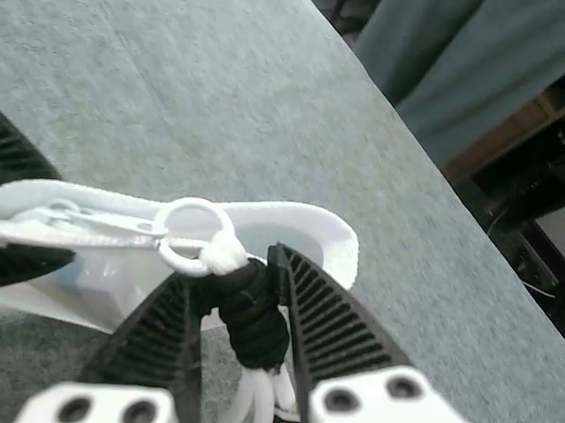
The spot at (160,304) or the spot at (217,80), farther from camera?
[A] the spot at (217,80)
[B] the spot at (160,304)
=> A
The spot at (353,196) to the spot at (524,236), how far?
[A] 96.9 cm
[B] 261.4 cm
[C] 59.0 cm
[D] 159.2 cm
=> D
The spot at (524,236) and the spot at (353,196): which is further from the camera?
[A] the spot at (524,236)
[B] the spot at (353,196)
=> A
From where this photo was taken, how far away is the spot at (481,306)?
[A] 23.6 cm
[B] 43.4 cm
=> B
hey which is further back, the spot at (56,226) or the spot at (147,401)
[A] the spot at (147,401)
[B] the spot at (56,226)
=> B
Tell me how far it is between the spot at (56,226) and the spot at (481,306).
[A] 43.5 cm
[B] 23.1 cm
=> A
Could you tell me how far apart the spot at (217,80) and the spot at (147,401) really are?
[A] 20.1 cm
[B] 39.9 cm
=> B
